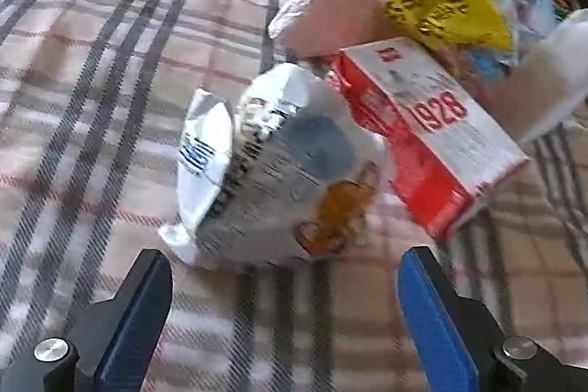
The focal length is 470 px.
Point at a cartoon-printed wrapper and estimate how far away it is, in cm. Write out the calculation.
Position in the image: (276, 180)
Edges: (257, 265), (302, 67)
Apparent span = sqrt((302 - 257)**2 + (265 - 67)**2) = 203 px
True span ~ 6.4 cm
Distance = focal length * true span / apparent span = 470 * 6.4 / 203 = 14.8 cm
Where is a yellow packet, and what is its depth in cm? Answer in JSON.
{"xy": [441, 0], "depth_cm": 20.4}
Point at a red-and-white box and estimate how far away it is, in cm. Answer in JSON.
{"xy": [450, 152], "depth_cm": 17.5}
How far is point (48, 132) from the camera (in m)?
0.169
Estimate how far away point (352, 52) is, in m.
0.198
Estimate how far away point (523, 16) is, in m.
0.265
